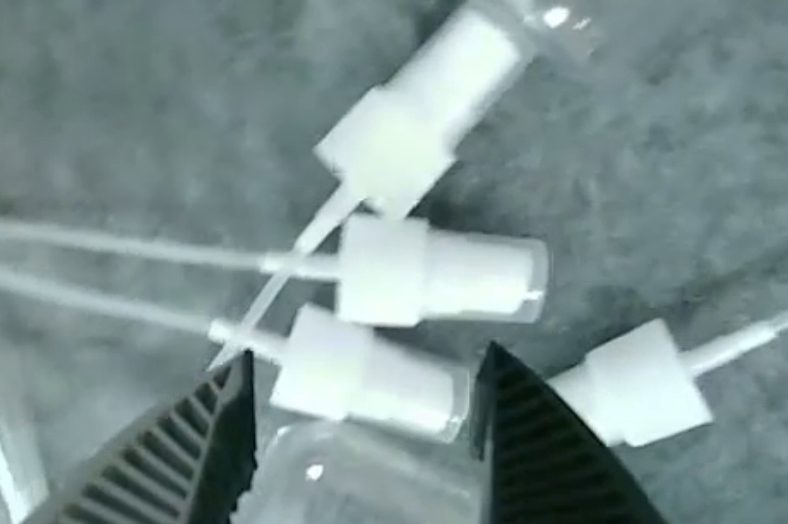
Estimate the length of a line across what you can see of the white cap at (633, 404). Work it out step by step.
Real size ≈ 2.2 cm
Edges: (604, 344), (652, 441)
Size in pixels = √((652 − 604)² + (441 − 344)²) = 108 px
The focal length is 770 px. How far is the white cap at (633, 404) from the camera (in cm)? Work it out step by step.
Distance from the camera = focal length × real size / size in pixels = 770 × 2.2 / 108 = 15.7 cm
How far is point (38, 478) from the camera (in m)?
0.208
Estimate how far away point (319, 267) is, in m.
0.170
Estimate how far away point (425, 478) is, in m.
0.186
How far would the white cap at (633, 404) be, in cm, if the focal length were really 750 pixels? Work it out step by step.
Distance from the camera = focal length × real size / size in pixels = 750 × 2.2 / 108 = 15.3 cm
